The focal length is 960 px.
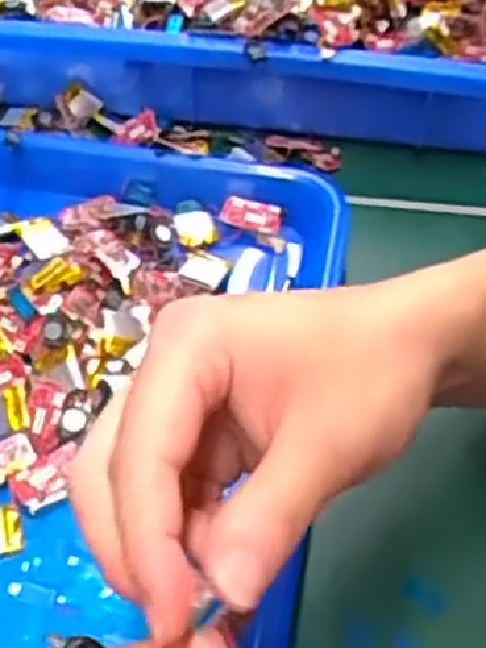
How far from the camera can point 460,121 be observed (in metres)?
0.500

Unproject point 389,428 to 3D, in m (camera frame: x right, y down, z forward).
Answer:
(0.040, 0.029, 0.272)

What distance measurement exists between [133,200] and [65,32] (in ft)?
0.308

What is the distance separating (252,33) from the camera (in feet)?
1.575

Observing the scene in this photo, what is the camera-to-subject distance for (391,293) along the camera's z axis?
30.3 cm

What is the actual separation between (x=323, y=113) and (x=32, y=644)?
1.002 ft

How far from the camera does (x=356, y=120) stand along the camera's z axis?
1.689 ft

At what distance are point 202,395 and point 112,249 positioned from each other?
192 mm

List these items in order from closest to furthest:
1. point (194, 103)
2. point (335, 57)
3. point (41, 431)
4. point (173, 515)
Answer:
point (173, 515) < point (41, 431) < point (335, 57) < point (194, 103)

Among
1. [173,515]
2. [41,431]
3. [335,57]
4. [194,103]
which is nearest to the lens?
[173,515]

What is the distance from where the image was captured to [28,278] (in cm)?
43.5

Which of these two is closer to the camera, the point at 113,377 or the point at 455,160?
the point at 113,377

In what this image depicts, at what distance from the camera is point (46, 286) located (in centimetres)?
42.8

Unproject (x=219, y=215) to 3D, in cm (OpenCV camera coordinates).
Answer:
(-1.2, -5.5, 48.6)

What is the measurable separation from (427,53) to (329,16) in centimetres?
5.2

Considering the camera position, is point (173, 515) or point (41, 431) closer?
point (173, 515)

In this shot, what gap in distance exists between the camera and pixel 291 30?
0.477 metres

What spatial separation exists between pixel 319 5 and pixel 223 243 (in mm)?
131

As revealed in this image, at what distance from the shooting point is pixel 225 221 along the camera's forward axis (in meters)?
0.483

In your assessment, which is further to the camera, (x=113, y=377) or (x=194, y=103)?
(x=194, y=103)

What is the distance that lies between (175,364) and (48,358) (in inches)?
6.57

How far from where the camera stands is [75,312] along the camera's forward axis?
16.33 inches

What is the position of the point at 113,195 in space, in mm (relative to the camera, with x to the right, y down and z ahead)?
(-66, -66, 491)
